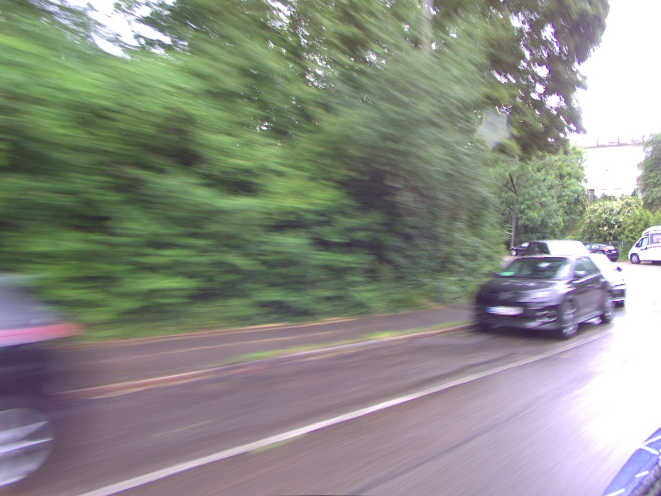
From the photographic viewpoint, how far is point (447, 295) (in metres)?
11.3

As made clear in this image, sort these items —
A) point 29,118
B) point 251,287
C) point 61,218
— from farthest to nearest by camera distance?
1. point 251,287
2. point 61,218
3. point 29,118

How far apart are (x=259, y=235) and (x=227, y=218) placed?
3.60 ft

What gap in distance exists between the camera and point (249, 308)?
7.62 m

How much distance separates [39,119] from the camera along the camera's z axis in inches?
209

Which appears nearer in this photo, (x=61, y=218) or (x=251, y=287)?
(x=61, y=218)

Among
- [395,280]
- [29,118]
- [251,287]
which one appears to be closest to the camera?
[29,118]

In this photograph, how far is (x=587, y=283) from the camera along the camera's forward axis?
26.8ft

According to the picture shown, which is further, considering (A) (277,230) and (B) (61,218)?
(A) (277,230)

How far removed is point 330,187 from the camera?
826cm

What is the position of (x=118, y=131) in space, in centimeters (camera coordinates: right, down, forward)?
(-324, -172, 620)

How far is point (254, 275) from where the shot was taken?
25.1ft

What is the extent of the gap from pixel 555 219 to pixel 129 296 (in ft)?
161

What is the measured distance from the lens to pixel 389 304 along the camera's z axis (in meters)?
9.55

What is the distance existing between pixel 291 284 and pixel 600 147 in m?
77.0

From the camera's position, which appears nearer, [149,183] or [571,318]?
[149,183]

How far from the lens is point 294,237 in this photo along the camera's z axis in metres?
7.29

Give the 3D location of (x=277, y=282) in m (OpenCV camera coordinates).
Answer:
(-1.02, 0.63, 7.87)

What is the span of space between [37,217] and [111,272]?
125cm

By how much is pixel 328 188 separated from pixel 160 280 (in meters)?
3.63

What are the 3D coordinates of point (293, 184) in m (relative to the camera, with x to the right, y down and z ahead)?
(-0.72, -1.18, 7.88)

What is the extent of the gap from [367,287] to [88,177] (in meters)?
5.75

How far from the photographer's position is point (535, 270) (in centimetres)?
962
